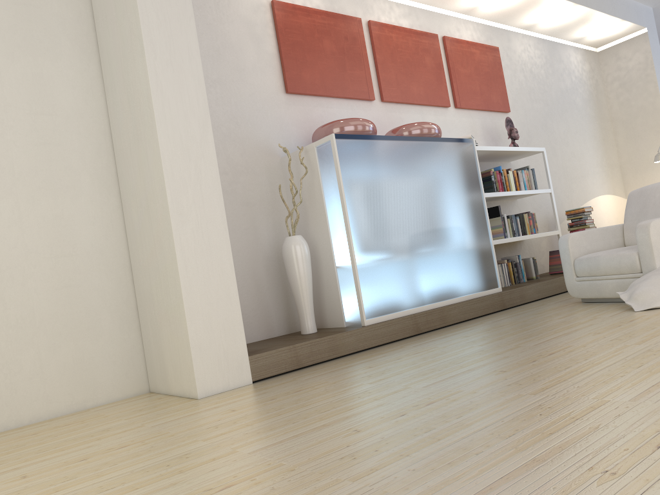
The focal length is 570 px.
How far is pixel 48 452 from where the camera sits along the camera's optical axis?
8.21 ft

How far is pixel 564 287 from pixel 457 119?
2077 millimetres

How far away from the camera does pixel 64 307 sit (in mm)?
3482

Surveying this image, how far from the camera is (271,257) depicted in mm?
4441

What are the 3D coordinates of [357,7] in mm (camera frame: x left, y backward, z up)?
(-261, -5440, 2285)

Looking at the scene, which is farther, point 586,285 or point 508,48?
point 508,48

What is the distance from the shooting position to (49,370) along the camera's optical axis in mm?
3383

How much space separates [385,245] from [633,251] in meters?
1.78

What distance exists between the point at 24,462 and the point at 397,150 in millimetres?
3247

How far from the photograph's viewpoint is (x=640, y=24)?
786 cm

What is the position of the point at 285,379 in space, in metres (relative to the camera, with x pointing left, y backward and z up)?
(0.26, -3.36, -0.77)

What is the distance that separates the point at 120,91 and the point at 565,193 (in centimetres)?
576

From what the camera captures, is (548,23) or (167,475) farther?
(548,23)

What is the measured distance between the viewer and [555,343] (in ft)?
10.00

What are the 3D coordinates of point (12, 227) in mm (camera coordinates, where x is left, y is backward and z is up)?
(1871, -3369, 120)

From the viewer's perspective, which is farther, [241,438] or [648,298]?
[648,298]

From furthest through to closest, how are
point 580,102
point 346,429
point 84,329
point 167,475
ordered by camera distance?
point 580,102, point 84,329, point 346,429, point 167,475

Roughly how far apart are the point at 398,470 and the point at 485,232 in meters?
3.76

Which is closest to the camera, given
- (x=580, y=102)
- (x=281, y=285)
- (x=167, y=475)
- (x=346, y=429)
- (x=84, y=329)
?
(x=167, y=475)

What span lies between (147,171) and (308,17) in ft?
7.85

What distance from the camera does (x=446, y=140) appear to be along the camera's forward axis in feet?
16.1

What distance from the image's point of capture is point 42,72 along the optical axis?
360 cm

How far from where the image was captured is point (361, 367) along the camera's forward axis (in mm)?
3339
